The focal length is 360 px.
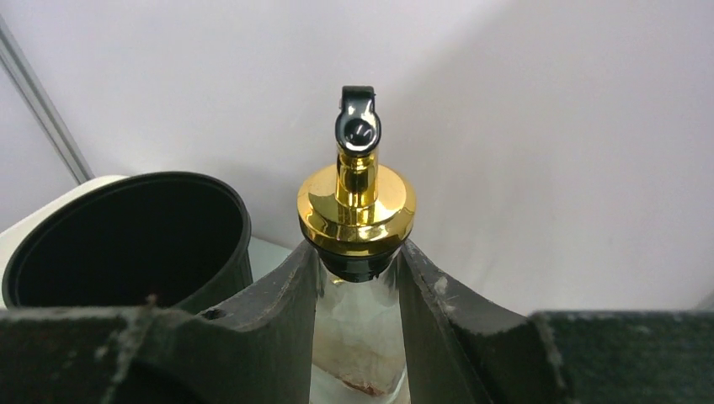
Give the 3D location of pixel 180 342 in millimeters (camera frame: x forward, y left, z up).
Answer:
(40, 20, -15)

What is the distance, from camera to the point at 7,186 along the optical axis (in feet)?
2.366

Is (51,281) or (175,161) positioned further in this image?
(175,161)

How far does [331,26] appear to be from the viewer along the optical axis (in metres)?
0.438

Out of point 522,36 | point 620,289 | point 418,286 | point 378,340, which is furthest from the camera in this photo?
point 620,289

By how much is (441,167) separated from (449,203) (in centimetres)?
6.2

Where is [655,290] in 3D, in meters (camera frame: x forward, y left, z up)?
(0.501, -0.413, -0.122)

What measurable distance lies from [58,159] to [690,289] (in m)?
1.174

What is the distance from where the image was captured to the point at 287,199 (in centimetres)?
65.8

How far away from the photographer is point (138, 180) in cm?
47.0

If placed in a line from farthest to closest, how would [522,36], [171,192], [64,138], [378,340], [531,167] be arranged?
[64,138], [171,192], [531,167], [522,36], [378,340]

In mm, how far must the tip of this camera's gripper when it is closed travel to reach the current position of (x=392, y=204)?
46

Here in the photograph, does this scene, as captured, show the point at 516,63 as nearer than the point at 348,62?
Yes

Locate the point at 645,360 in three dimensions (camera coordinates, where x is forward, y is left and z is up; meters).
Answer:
(0.032, -0.025, -0.014)

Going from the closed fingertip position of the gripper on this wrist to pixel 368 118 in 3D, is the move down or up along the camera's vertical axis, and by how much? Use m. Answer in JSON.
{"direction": "up", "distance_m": 0.037}

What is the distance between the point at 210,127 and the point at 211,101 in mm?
55

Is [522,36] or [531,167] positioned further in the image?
[531,167]

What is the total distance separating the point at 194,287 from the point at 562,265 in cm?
56.5

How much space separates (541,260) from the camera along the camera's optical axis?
1.773ft

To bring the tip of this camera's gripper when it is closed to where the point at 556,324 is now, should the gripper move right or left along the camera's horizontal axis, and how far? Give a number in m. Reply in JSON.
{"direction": "right", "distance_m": 0.020}

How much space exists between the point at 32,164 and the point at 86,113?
0.577ft

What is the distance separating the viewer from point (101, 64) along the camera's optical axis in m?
0.615

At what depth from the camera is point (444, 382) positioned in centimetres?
6.8

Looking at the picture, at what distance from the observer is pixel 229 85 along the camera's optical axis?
545 mm

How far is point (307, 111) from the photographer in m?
0.523

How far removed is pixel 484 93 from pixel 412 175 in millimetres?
153

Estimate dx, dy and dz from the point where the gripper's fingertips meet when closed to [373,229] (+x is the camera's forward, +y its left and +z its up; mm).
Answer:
(-45, -4, 10)
